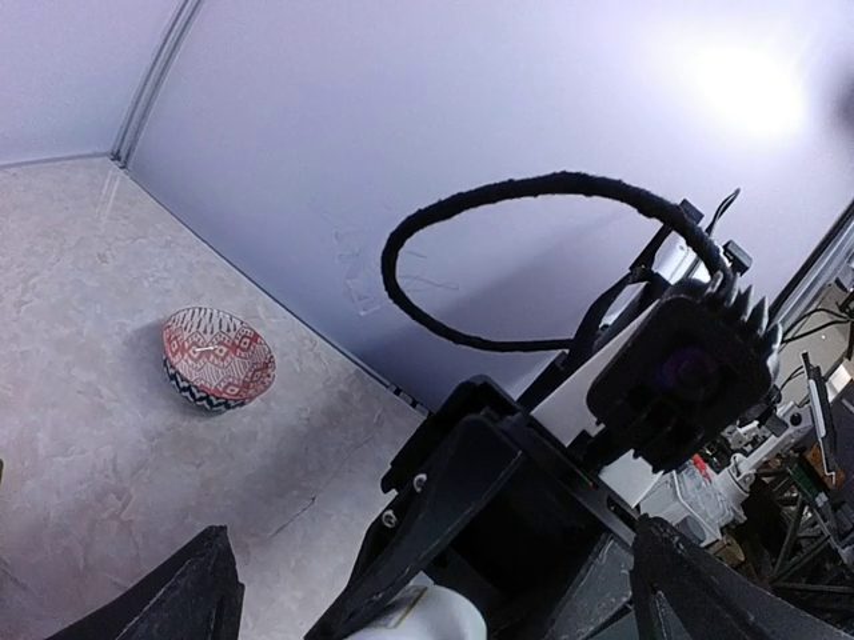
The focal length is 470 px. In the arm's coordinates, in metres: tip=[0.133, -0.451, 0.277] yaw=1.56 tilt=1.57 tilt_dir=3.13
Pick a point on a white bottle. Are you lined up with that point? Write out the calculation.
White bottle: pixel (431, 612)
Where the gripper would land if lowered vertically: (415, 569)
Offset right in the image ≈ 0.004 m
Offset up in the image ≈ -0.011 m
Image right, in the arm's axes = (cos(yaw), sin(yaw)) = (cos(1.56), sin(1.56)) = (0.011, 1.000)
Image up, in the arm's axes = (-sin(yaw), cos(yaw)) = (-1.000, 0.011)
Move = offset right × image right + offset up × image up = 0.004 × (0.011, 1.000) + (-0.011) × (-1.000, 0.011) = (0.011, 0.004) m
Target = tip + move = (0.133, -0.451) + (0.011, 0.004) = (0.144, -0.447) m
Length of the move = √(0.011² + 0.004²) = 0.012 m
Lined up (within 0.02 m)? 0.012 < 0.02, so yes
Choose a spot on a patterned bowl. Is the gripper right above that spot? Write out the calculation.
Patterned bowl: pixel (218, 360)
Where the gripper would land if lowered vertically: (415, 569)
Offset right in the image ≈ -0.096 m
Offset up in the image ≈ 0.330 m
Image right, in the arm's axes = (cos(yaw), sin(yaw)) = (cos(1.56), sin(1.56)) = (0.011, 1.000)
Image up, in the arm's axes = (-sin(yaw), cos(yaw)) = (-1.000, 0.011)
Move = offset right × image right + offset up × image up = -0.096 × (0.011, 1.000) + 0.330 × (-1.000, 0.011) = (-0.331, -0.092) m
Target = tip + move = (0.133, -0.451) + (-0.331, -0.092) = (-0.198, -0.543) m
Length of the move = √((-0.331)² + (-0.092)²) = 0.344 m
Lined up (within 0.02 m)? 0.344 ≥ 0.02, so no
